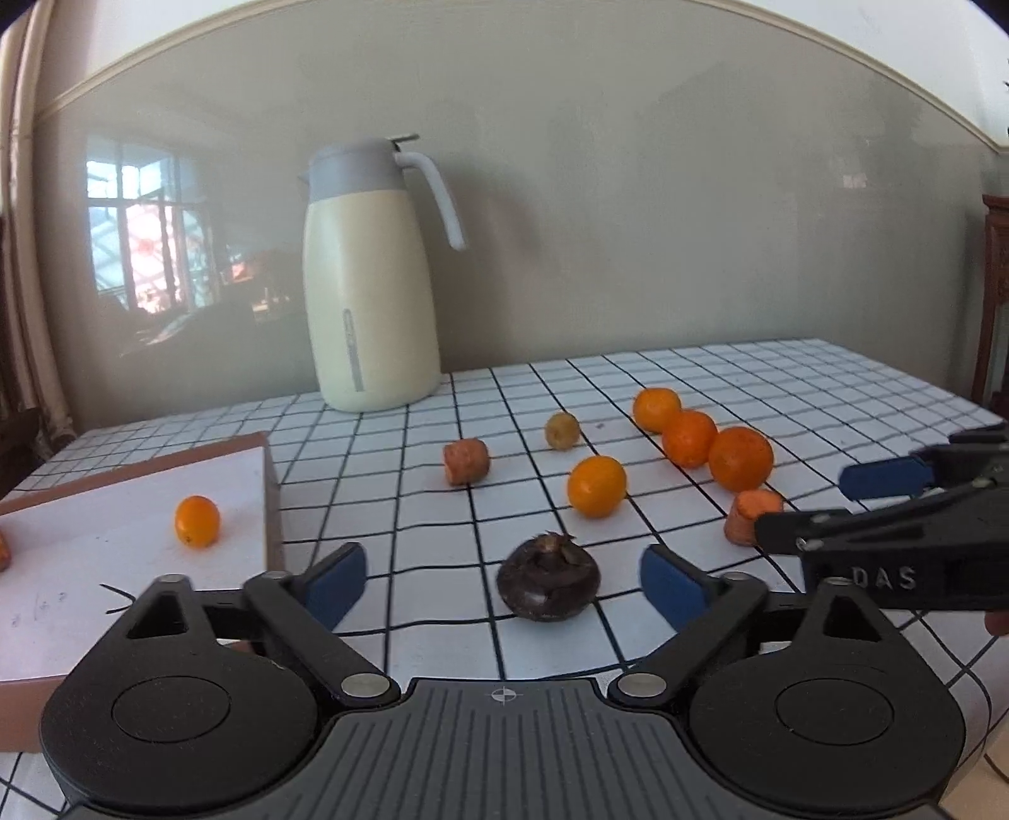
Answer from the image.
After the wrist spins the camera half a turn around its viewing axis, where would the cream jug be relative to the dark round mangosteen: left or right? right
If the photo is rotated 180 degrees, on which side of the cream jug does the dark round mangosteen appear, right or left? left
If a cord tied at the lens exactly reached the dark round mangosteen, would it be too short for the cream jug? yes
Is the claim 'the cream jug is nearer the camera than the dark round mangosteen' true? no
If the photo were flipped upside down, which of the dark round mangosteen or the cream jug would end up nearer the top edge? the dark round mangosteen
